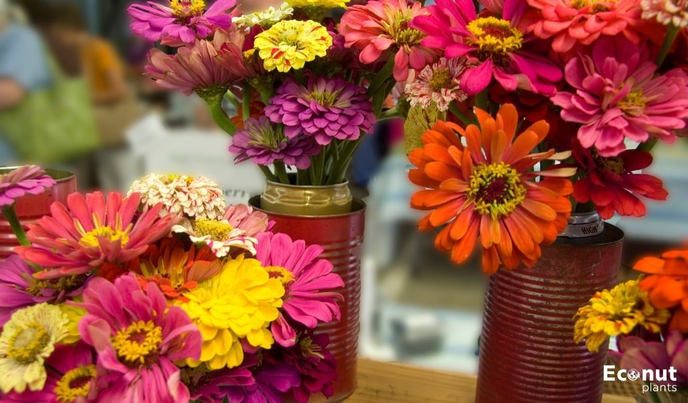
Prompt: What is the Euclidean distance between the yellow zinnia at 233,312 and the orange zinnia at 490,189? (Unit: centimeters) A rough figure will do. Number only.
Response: 19

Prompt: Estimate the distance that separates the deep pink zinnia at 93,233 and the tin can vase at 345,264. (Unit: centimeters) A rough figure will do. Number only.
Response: 25

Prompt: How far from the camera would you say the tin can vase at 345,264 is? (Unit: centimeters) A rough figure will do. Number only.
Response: 82

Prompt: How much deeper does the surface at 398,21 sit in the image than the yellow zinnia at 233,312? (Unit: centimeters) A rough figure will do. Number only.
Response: 10

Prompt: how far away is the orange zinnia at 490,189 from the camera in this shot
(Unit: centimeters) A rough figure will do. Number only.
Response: 65

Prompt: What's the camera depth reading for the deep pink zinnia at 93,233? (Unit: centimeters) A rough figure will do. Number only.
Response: 64

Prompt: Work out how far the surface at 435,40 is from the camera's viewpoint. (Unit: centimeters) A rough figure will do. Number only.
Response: 68

